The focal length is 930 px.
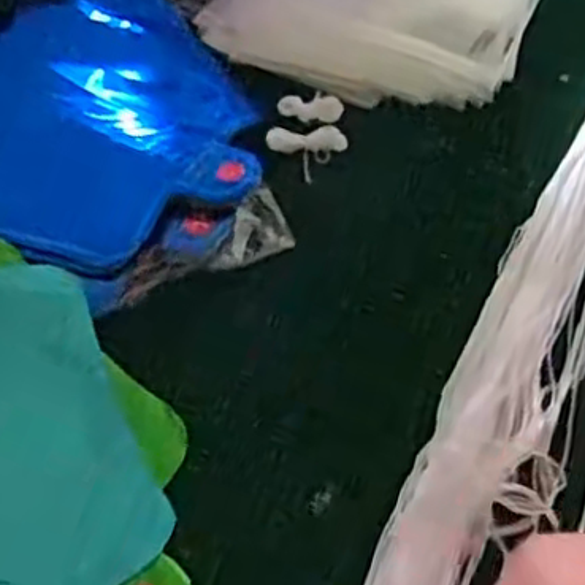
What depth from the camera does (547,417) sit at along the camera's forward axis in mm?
452

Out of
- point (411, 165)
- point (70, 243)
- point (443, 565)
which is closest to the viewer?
point (443, 565)

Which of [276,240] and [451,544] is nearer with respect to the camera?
[451,544]

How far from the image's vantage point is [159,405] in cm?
45.6

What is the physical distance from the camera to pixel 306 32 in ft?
1.901

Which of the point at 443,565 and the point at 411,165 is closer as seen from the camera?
the point at 443,565

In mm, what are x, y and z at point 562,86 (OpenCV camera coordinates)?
(171, -132, 588)

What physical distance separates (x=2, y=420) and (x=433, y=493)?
204mm

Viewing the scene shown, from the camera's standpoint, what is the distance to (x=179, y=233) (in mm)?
507

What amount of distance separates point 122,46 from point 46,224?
150mm

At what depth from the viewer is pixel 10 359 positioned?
0.461 meters

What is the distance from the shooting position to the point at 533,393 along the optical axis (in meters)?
0.458

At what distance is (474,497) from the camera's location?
426 millimetres

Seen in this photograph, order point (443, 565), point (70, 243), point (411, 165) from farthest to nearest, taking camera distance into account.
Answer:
point (411, 165), point (70, 243), point (443, 565)

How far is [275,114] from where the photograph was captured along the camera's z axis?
569 millimetres

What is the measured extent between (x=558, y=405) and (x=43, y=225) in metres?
0.285

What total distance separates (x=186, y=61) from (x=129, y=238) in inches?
5.67

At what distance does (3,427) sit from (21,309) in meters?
0.062

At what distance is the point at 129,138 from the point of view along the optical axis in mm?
543

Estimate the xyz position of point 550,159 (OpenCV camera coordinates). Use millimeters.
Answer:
(157, -82, 565)

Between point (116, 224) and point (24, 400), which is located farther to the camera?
point (116, 224)

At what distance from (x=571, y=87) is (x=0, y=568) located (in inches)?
16.89

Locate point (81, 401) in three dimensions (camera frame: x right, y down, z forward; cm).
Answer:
(-10.2, 5.2, 45.4)
